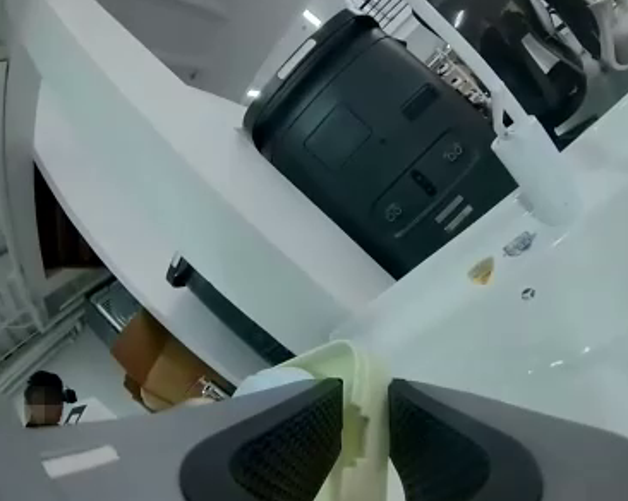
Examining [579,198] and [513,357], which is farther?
[513,357]

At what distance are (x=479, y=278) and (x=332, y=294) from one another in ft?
0.903

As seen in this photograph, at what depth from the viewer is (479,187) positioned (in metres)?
0.600

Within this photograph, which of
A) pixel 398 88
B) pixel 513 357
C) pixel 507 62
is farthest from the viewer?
pixel 507 62

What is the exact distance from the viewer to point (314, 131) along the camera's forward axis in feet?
2.196

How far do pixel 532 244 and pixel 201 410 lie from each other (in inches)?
12.59

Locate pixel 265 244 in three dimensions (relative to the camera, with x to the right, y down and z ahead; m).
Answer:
(-0.091, -0.011, 0.486)

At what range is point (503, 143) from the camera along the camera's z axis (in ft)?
0.651

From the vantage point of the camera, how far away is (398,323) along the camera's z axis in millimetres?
353

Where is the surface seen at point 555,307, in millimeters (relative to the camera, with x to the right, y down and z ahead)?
(253, 62, 199)

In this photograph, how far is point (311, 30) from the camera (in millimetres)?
4330

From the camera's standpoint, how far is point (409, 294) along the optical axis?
0.366 metres

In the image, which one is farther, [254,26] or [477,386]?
[254,26]

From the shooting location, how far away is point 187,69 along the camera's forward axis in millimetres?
4735

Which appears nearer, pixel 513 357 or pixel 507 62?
pixel 513 357

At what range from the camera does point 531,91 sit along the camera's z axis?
671mm

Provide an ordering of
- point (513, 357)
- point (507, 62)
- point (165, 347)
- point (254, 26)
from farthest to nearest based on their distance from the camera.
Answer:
point (254, 26), point (165, 347), point (507, 62), point (513, 357)

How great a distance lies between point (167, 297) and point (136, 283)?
6.97 inches

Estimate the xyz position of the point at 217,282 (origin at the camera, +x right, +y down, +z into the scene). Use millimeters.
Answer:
(-218, 70, 579)

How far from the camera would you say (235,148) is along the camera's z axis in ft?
2.041

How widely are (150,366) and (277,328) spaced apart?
3.576 ft

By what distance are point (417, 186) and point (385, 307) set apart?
0.389m

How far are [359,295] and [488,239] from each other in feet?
0.971
